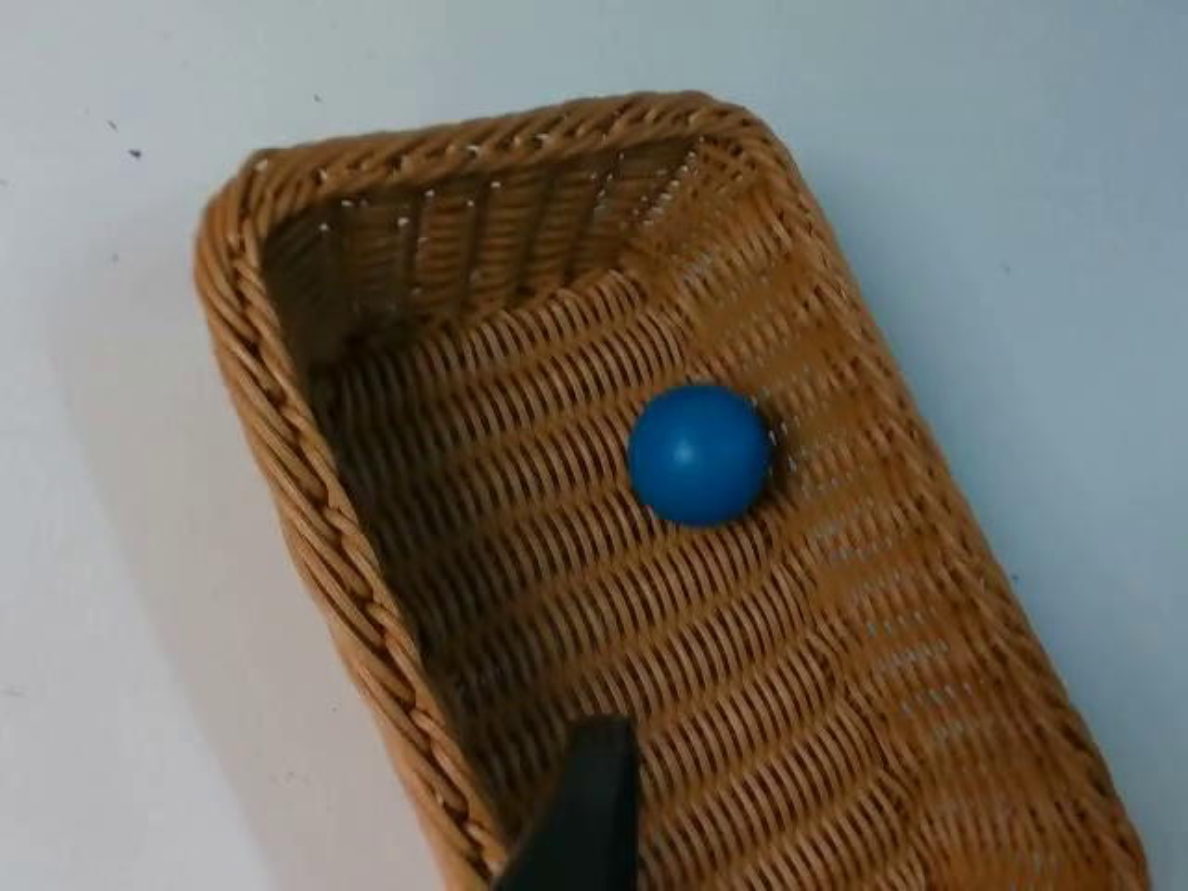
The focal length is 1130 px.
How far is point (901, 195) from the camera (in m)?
0.506
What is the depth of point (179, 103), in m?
0.366
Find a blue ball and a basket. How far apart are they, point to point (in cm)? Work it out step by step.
Blue ball: at (698, 446), depth ~ 36.4 cm
Basket: at (451, 310), depth ~ 37.2 cm
Difference in the image plane ~ 9.2 cm
Depth difference = 37.2 - 36.4 = 0.8 cm
Distance = sqrt(difference in the image plane**2 + depth difference**2) = sqrt(9.2**2 + 0.8**2) = 9.2 cm
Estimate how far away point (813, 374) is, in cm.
38.4
